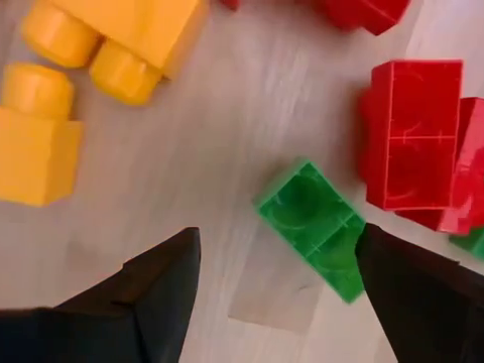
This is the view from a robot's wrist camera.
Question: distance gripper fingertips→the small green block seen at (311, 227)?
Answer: 4.3 centimetres

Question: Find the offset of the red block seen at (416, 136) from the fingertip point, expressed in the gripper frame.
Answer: right 6.6 centimetres, up 2.4 centimetres, forward 4.8 centimetres

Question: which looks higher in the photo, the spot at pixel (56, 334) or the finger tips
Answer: the finger tips

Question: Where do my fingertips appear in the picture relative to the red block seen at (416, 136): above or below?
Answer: below

